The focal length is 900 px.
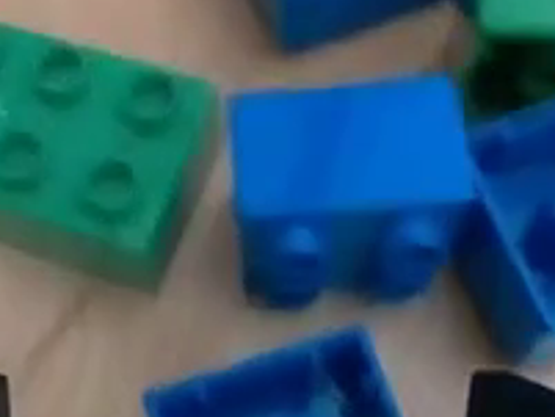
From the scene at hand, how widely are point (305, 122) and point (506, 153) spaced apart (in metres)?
0.030

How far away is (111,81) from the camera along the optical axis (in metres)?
0.140

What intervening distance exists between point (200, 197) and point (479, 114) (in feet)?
0.157

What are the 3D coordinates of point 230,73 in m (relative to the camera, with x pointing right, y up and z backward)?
(-0.009, 0.024, -0.164)

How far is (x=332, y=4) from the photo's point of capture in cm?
15.5

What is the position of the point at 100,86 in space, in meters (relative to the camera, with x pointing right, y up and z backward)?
(-0.028, 0.019, -0.140)

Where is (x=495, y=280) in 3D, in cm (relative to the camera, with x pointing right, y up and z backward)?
(3.0, -1.0, -13.2)

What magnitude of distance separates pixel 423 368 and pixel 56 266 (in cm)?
6.2

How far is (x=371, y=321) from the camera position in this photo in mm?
144

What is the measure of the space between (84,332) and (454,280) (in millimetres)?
60

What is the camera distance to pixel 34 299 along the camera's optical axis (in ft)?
0.477

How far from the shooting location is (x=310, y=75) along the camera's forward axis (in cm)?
16.3

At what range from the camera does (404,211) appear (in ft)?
0.393

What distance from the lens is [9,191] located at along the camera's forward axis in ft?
0.440

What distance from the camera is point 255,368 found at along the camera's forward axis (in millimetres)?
117

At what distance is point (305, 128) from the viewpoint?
123 mm

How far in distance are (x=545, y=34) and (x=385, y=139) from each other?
0.029 m

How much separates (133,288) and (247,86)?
4.3cm
